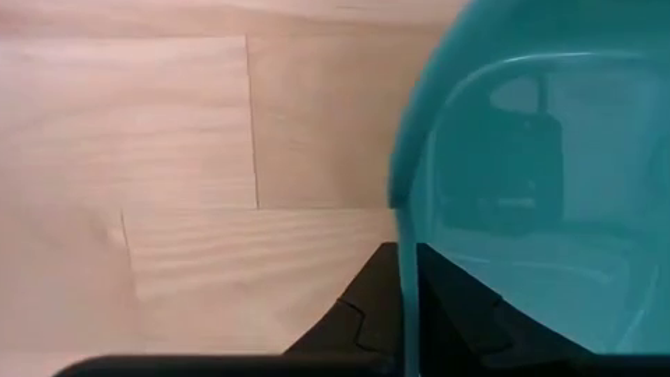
Q1. Camera-to-spot at <286, 48> range, in metres?
A1. 0.116 m

Q2. Identify the one closer to the camera: the spot at <612, 309> or the spot at <2, 353>.
A2. The spot at <612, 309>

Q3. depth from camera for the spot at <603, 204>
Give it in metres.
A3. 0.117 m

Q4. How far does the spot at <95, 133> lie from the point of view of this shot, in metres?
A4. 0.127 m

Q5. What distance is the spot at <275, 87> from the camera at, in metres?
A5. 0.120 m

Q6. Say whether the spot at <74, 275> is located less than 0.24 m from the camera that shot this. (yes/no)
A6. Yes

